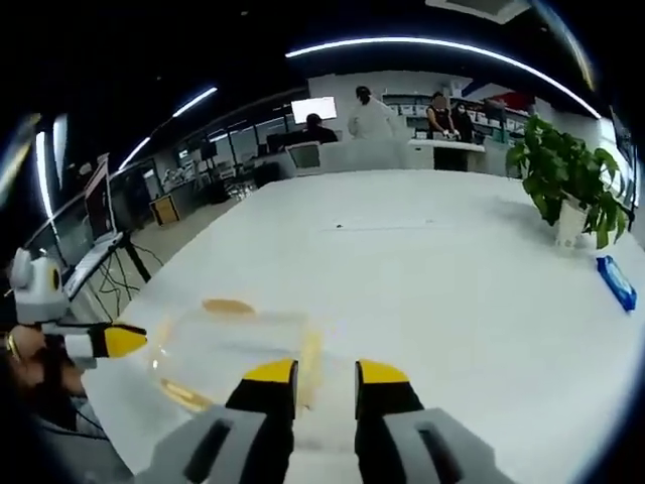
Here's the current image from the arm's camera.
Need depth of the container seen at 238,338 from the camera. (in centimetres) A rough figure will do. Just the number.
26
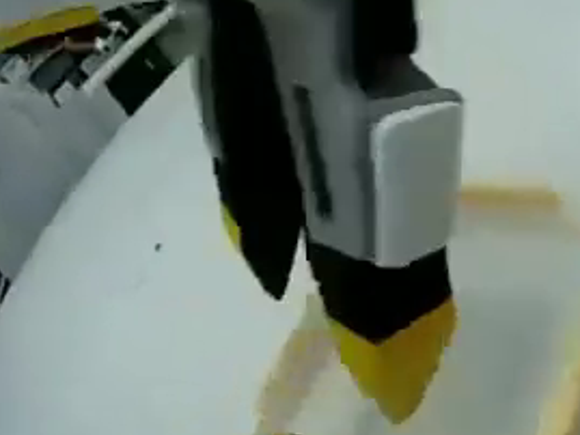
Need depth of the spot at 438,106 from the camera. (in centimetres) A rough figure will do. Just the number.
8
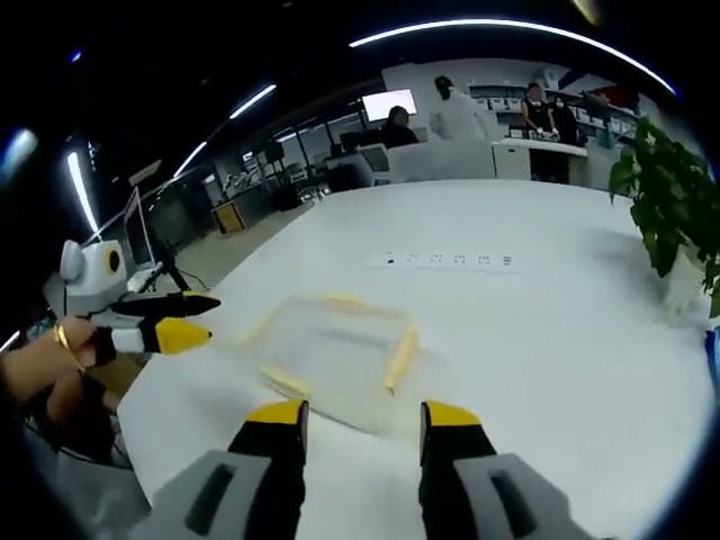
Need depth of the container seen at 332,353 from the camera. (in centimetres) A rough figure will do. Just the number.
30
